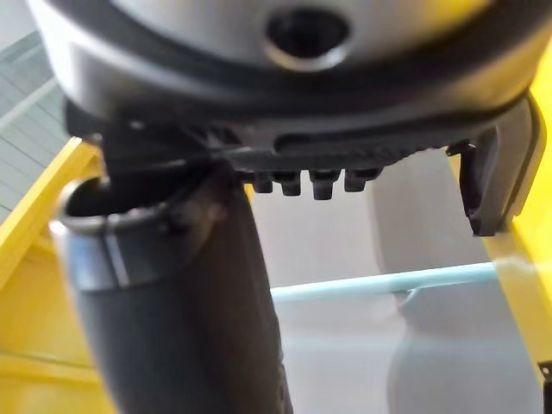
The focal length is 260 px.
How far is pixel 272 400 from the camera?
0.258ft

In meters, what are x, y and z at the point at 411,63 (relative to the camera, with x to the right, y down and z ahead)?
(0.021, -0.024, 0.043)

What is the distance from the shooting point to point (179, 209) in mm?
50

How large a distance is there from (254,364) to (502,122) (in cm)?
17.2

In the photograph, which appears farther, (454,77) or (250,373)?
(250,373)

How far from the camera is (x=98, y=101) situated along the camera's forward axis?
0.046 meters

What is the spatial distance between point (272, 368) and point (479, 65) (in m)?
0.082

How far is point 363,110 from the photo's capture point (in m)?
0.046

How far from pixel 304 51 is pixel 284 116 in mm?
11

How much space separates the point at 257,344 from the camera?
0.067 m

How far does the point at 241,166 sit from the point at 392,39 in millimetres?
38

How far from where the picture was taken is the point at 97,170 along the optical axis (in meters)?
0.206

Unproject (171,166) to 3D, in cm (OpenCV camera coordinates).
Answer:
(-2.2, -0.9, 5.3)

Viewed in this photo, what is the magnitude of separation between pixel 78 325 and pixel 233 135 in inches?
7.91

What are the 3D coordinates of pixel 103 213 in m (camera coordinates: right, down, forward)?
(-0.034, 0.001, 0.050)

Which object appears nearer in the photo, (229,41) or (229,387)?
(229,41)

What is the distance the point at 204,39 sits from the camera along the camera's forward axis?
0.135 ft

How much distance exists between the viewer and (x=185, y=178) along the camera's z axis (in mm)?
53

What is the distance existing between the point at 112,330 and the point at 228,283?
0.078 ft

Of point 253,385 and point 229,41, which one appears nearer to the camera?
point 229,41

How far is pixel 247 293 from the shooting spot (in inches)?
2.52
